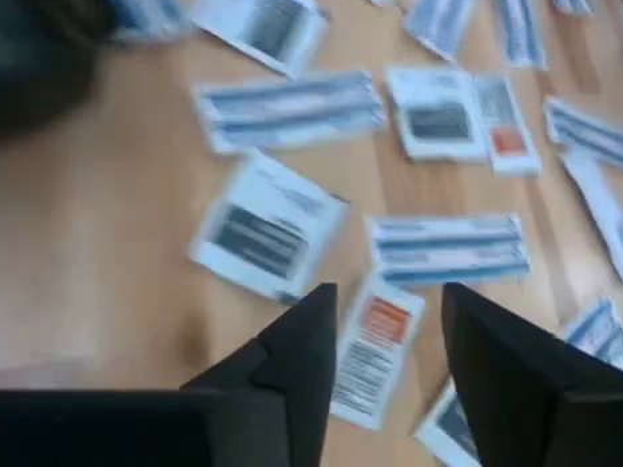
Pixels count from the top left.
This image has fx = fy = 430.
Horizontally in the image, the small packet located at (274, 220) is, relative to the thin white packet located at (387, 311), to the left.
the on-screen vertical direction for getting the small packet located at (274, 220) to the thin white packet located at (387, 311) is down
